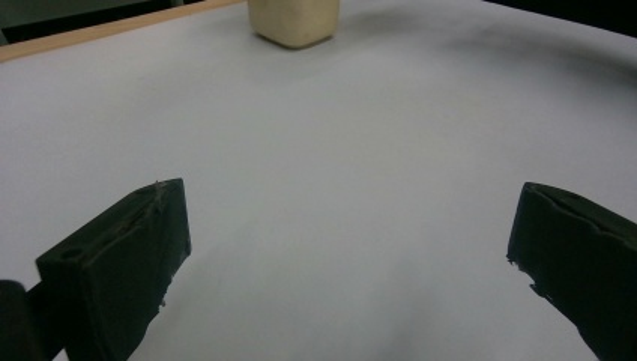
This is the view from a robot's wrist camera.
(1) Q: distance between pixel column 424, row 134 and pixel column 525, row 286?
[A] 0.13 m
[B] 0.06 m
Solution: A
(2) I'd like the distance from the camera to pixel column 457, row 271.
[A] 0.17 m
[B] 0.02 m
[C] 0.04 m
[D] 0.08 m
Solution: A
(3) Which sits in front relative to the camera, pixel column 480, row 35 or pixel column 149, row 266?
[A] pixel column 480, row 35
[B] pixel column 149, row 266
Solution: B
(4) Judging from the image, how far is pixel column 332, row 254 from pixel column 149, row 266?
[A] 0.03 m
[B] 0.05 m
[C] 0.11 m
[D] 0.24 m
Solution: C
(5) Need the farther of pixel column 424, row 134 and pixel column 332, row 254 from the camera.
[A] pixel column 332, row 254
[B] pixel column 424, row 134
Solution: B
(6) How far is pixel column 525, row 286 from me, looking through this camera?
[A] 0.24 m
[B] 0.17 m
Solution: B
